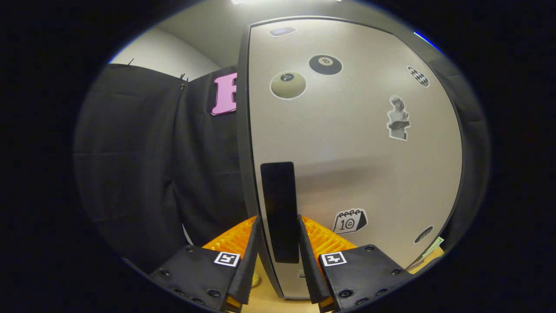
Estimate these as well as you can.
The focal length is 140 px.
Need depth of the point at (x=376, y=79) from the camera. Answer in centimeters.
Around 11.2 cm.
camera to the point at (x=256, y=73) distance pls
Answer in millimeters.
137 mm from the camera.
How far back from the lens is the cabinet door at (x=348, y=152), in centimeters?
That's 12.0 cm.
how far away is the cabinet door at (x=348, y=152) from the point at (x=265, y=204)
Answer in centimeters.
approx 10.2 cm
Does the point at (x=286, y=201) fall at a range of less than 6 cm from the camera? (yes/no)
no
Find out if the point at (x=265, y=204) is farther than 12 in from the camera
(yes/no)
no
